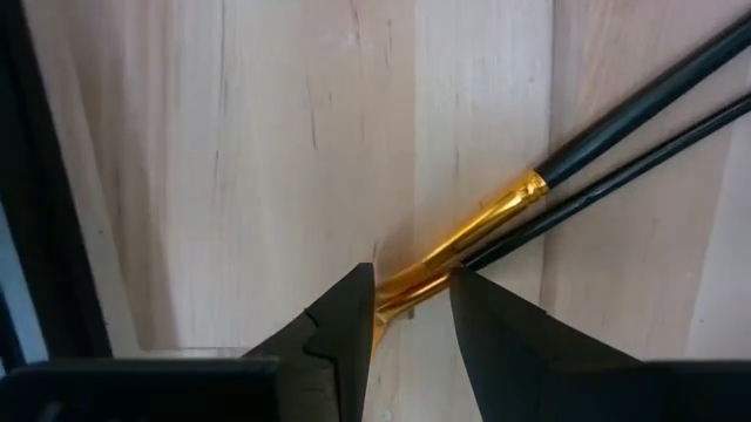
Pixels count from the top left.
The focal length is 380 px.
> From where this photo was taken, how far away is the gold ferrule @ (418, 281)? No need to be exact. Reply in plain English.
In this image, the depth of the gold ferrule @ (418, 281) is roughly 11 centimetres.
